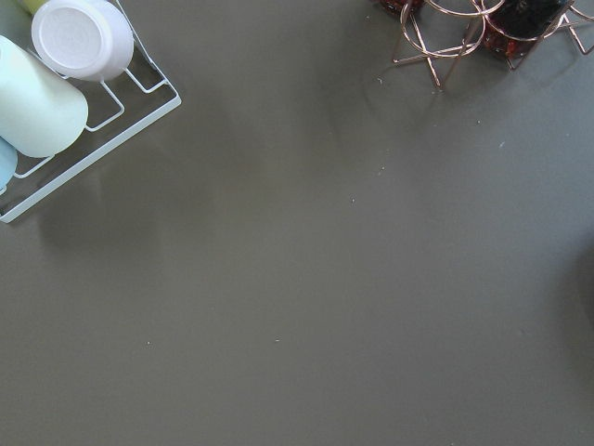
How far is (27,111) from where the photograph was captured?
341 millimetres

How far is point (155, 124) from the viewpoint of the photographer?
0.481m

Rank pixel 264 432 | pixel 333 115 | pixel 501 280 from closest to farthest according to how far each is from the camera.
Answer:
pixel 264 432, pixel 501 280, pixel 333 115

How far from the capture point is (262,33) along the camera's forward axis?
509mm

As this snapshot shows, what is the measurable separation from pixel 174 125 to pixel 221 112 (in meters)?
0.053

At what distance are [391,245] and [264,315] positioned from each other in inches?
5.75

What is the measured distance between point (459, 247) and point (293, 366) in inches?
8.09

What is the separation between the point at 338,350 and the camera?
417mm

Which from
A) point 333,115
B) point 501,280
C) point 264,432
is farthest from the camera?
point 333,115

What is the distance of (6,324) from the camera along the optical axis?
1.402 feet

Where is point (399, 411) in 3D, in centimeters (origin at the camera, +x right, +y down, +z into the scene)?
(9.5, 17.3, 40.3)

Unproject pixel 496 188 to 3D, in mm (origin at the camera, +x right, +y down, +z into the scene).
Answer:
(211, -40, 458)

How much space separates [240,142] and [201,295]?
0.555 feet

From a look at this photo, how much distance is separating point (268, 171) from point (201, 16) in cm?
21.6

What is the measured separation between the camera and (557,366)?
1.348 feet

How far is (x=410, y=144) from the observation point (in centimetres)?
47.2

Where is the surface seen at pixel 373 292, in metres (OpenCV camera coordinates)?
(0.076, 0.067, 0.431)

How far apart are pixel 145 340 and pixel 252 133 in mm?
242

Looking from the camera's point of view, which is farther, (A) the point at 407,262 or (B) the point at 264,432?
(A) the point at 407,262

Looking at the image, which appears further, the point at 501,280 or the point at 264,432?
the point at 501,280

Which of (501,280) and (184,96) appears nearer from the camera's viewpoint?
(501,280)

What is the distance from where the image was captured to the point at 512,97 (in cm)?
48.5

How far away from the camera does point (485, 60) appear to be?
0.497 metres
